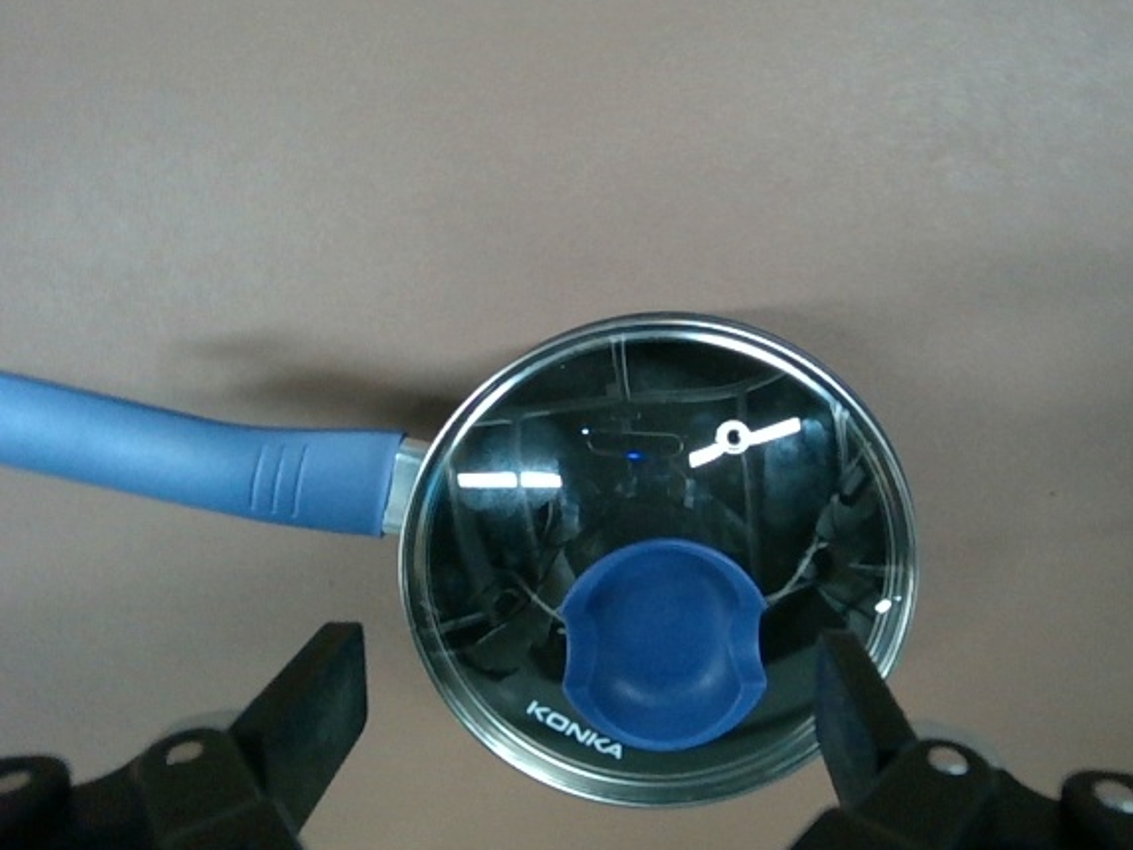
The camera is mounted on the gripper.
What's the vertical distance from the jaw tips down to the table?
17.5 cm
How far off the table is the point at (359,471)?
8.0 cm
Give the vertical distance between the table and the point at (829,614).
7.5 cm
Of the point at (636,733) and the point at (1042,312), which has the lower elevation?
the point at (1042,312)
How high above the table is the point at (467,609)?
8.0 cm
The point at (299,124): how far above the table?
0.0 cm
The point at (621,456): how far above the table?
7.2 cm
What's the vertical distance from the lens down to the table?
32.6 cm
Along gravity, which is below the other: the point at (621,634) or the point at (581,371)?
the point at (581,371)
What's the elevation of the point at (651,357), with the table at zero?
8.1 cm
